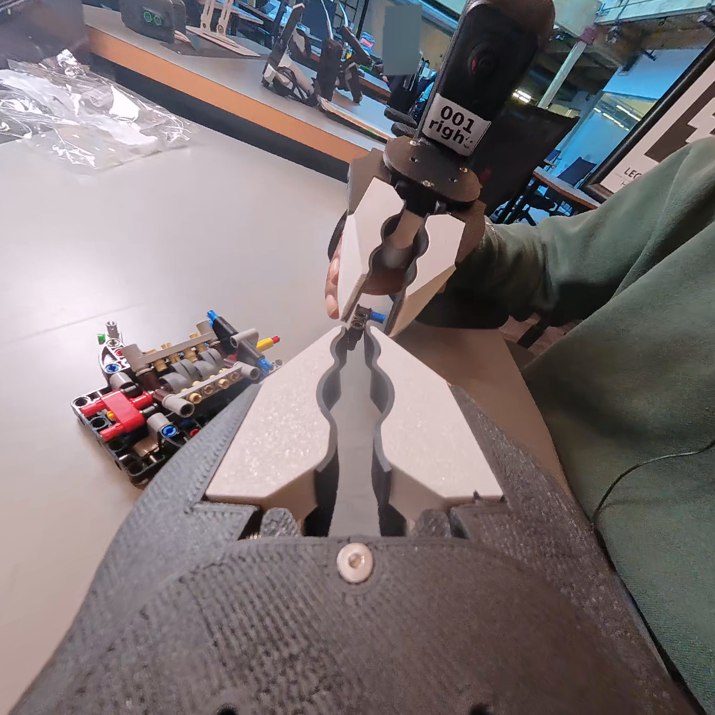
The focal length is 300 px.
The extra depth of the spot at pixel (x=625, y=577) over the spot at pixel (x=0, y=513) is 7.4 centimeters.
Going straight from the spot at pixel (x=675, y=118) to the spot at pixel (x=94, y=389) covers 89.5 centimeters.
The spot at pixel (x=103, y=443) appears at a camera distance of 14.6 centimeters.
